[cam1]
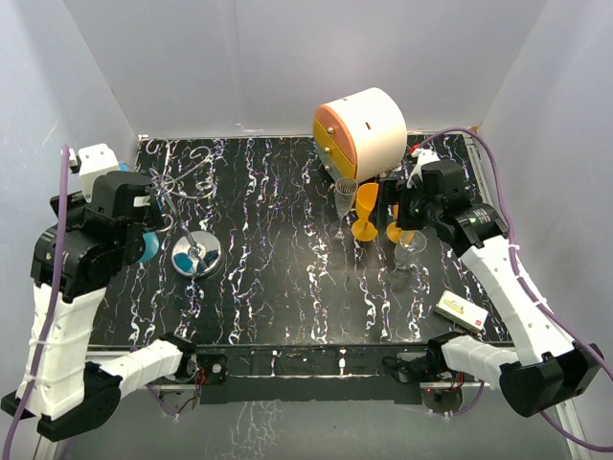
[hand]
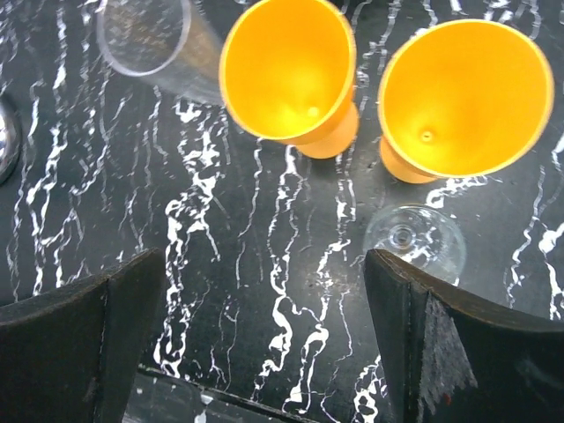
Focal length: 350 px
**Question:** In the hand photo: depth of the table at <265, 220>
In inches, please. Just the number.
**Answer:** 15.1

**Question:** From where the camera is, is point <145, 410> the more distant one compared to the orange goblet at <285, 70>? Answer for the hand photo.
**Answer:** yep

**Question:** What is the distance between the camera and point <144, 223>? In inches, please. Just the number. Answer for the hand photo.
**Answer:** 16.6

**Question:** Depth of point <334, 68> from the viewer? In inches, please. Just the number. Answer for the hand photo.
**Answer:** 10.0

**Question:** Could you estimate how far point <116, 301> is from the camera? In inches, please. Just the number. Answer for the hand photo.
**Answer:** 4.0

